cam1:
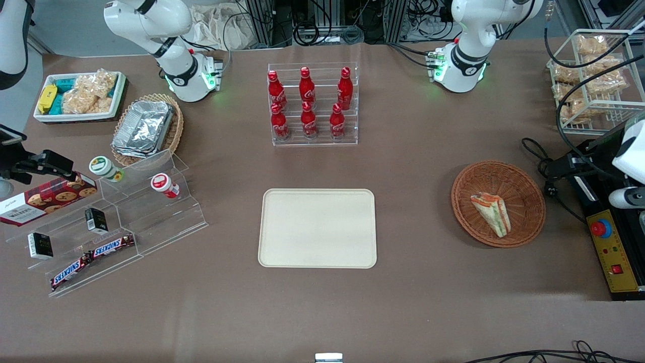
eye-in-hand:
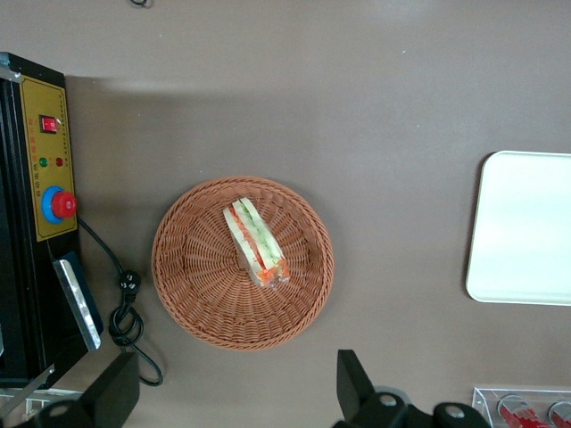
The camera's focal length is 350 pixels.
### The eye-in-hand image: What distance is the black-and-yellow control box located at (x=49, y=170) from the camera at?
about 51.7 centimetres

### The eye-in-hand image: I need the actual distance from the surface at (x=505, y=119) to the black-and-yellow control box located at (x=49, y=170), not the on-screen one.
about 72.9 centimetres

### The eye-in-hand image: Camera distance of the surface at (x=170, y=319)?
about 62.8 centimetres

